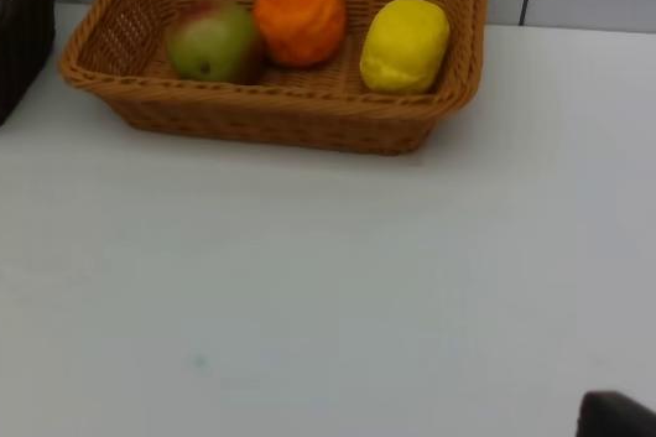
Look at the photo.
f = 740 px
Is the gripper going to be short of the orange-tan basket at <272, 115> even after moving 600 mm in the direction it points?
No
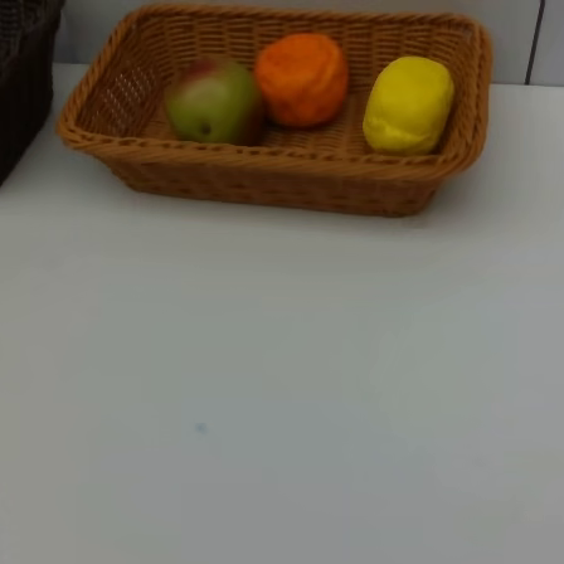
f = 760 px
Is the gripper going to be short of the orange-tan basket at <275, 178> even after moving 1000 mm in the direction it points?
No
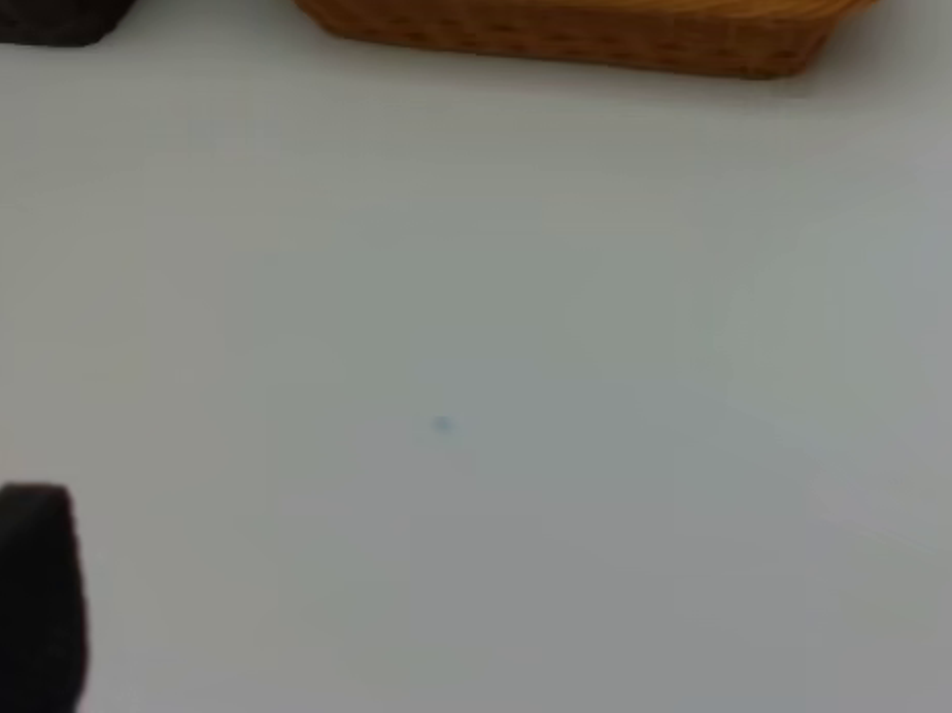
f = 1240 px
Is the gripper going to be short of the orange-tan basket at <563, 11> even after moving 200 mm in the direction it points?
Yes
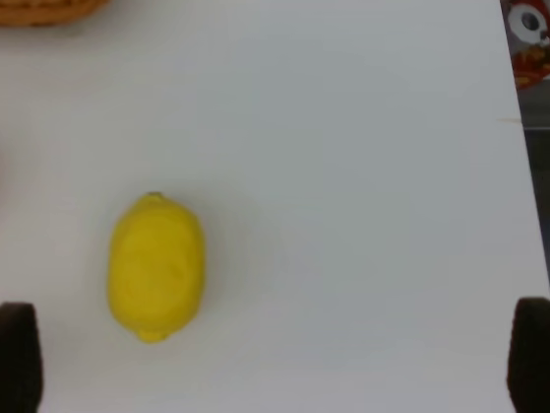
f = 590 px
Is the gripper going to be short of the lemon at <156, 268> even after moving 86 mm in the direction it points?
Yes
